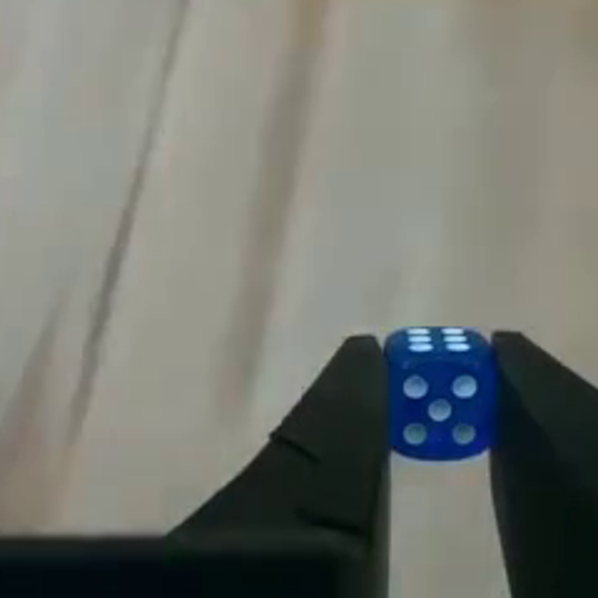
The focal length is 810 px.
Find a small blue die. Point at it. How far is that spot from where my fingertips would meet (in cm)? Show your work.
Where the fingertips would meet: at (443, 365), depth ≈ 11.0 cm
Small blue die: at (437, 389), depth ≈ 9.9 cm
Ahead = object depth - fingertip depth = 9.9 - 11.0 = -1.1 cm
Right of the fingertips ≈ -0.2 cm
Down from the fingertips ≈ 0.1 cm
Total distance = √(ahead² + right² + down²) = √((-1.1)² + (-0.2)² + 0.1²) = 1.1 cm
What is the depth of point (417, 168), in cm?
25.8
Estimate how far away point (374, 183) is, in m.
0.25
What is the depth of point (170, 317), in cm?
22.6
